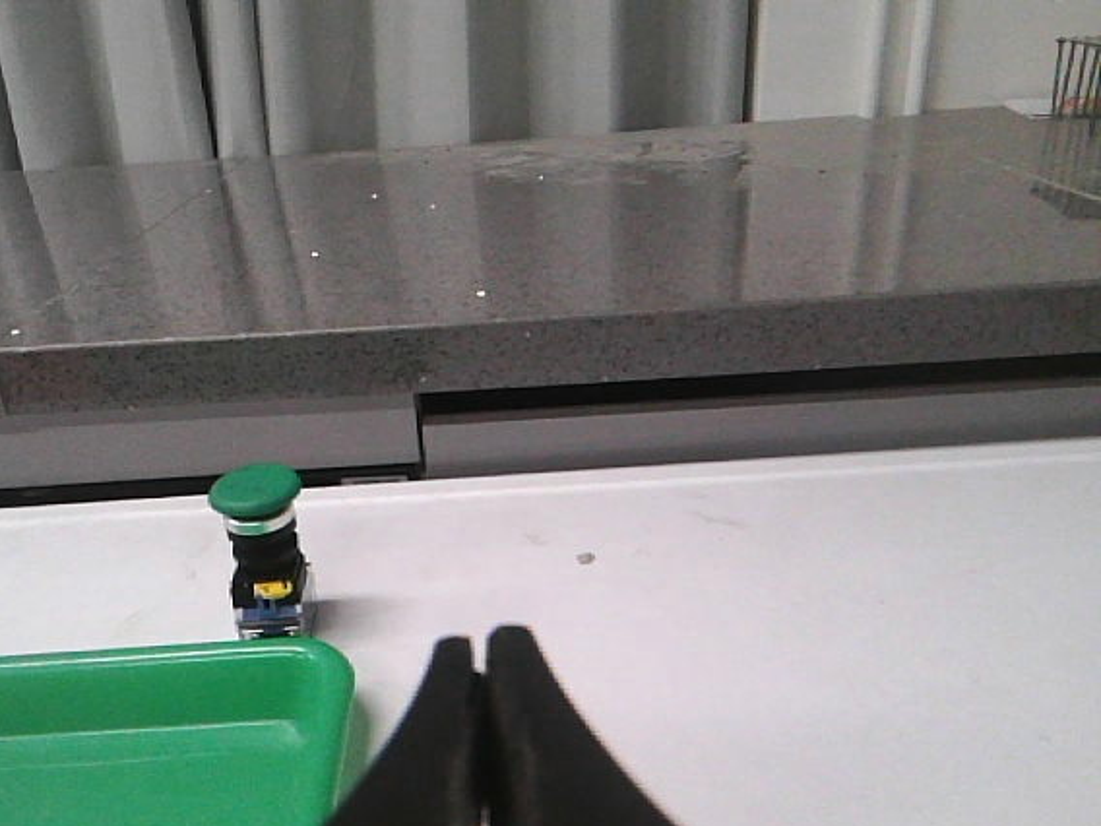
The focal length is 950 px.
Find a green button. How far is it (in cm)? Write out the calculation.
Pixel: (254, 493)
Edge pixels: (210, 491), (297, 491)
Apparent size = 297 - 210 = 87 px
True size ≈ 3.7 cm
Depth = focal length * true size / apparent size = 950 * 3.7 / 87 = 40.4 cm
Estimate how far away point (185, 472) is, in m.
0.567
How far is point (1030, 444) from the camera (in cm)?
56.2
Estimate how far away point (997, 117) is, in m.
1.008
